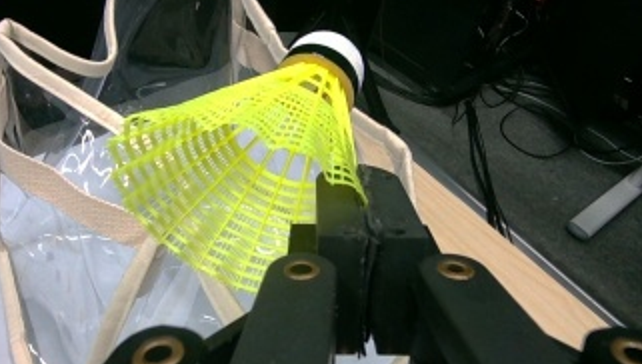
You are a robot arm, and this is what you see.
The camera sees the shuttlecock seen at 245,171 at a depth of 162 mm.
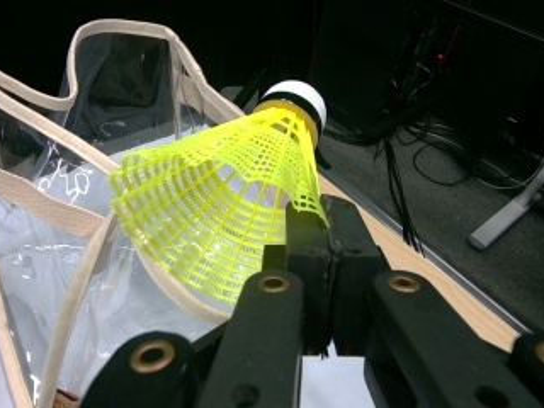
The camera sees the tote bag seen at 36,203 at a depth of 256 mm.
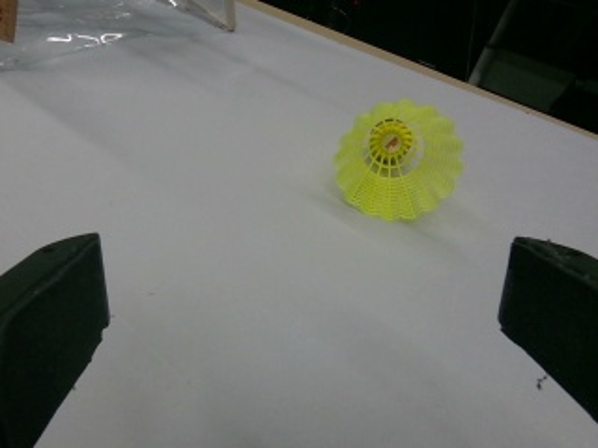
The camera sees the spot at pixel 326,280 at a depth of 192 mm.
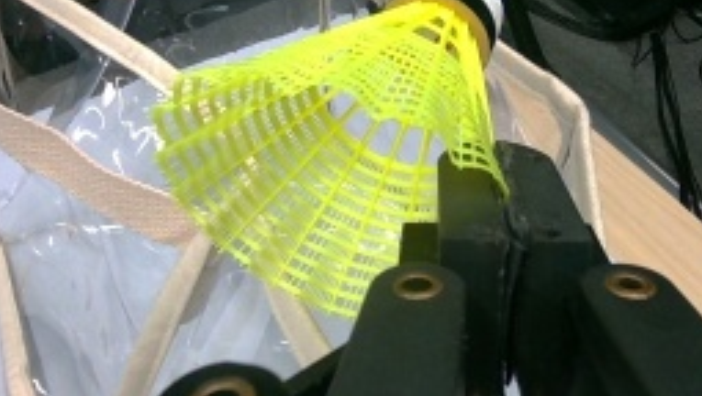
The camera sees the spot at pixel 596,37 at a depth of 1534 mm.
